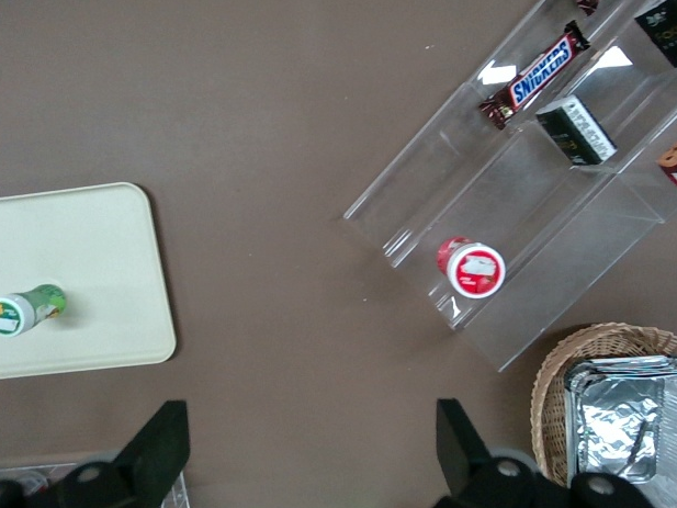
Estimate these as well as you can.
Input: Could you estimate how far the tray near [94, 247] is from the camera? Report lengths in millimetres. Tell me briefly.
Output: The camera sees the tray near [94, 247] at a depth of 609 millimetres.
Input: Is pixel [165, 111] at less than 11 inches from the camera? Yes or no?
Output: No
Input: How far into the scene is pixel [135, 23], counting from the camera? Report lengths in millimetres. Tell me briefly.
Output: In this image, the depth of pixel [135, 23] is roughly 559 millimetres.
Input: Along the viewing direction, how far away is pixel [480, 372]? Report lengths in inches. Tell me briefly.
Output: Looking through the camera, pixel [480, 372] is about 24.3 inches away.
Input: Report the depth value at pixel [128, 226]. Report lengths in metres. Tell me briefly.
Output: Pixel [128, 226] lies at roughly 0.601 metres from the camera.
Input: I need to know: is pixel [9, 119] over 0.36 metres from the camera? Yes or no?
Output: Yes
